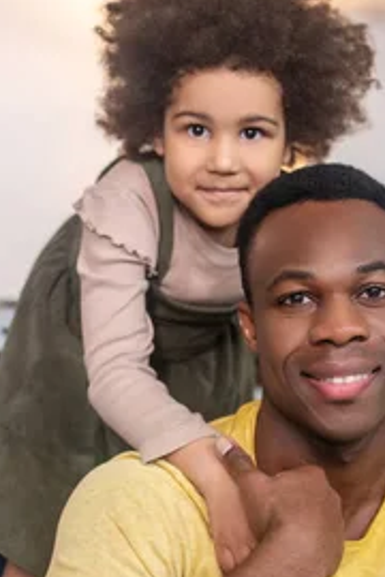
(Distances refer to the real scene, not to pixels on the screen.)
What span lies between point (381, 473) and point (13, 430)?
697 mm

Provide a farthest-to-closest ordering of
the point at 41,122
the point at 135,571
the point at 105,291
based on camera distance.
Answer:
the point at 41,122 > the point at 105,291 > the point at 135,571

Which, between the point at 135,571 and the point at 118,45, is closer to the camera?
the point at 135,571

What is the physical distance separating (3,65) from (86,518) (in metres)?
3.30

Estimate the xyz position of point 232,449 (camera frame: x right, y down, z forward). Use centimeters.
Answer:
(4, 18, 148)

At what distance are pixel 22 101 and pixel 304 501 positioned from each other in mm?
3338

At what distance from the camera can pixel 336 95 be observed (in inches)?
78.0

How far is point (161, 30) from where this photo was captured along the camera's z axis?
1.91 metres

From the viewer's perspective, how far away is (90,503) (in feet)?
4.38

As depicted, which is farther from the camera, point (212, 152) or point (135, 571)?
point (212, 152)

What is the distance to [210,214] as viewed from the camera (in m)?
1.84

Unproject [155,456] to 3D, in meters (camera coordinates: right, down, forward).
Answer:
(-0.04, 0.18, 1.47)

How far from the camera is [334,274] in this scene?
4.77ft

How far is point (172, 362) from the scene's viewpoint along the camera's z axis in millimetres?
1991

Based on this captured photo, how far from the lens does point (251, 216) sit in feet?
5.15

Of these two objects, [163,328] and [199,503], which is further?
[163,328]

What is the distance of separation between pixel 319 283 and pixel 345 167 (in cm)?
15

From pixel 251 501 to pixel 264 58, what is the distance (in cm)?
77

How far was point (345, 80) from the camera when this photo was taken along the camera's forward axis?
199 centimetres

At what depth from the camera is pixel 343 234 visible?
1469 millimetres

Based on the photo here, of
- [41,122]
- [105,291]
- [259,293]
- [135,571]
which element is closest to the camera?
[135,571]

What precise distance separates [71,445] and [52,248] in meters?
0.31

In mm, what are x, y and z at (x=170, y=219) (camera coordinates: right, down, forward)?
(-30, -95, 1874)
